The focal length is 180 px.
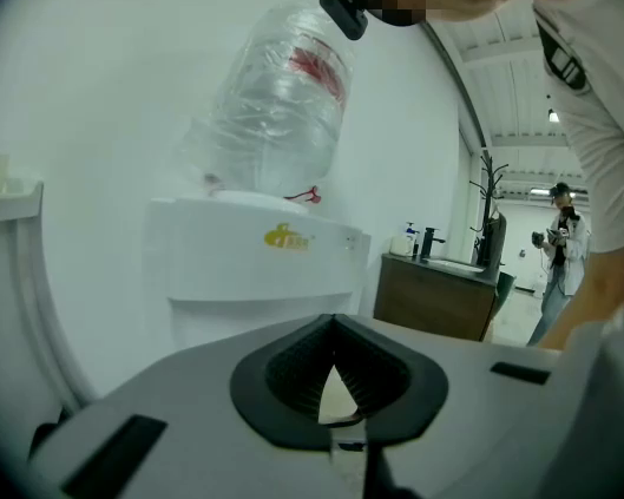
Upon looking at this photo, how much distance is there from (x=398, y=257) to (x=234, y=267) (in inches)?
28.50

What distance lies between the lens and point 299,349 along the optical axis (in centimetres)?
8.0

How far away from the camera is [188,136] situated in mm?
255

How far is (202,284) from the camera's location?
16.6 centimetres

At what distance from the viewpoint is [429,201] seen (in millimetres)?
988

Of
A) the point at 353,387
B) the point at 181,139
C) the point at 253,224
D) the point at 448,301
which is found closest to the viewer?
the point at 353,387

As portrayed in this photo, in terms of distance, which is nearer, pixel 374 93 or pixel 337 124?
pixel 337 124

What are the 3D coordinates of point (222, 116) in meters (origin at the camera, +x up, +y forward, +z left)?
(0.177, 0.193, 0.127)

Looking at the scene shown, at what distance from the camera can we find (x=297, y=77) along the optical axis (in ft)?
0.629

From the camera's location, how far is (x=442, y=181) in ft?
3.517

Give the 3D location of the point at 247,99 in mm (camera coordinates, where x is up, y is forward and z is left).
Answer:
(196, 185, 92)

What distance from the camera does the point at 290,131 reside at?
21.8cm

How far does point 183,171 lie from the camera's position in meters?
0.261

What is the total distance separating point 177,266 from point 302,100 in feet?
0.858

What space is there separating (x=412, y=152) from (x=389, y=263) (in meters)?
0.633

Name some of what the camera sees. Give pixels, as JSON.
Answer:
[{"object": "person", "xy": [560, 244]}]

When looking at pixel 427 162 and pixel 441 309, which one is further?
pixel 427 162

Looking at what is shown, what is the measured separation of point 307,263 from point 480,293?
644 millimetres
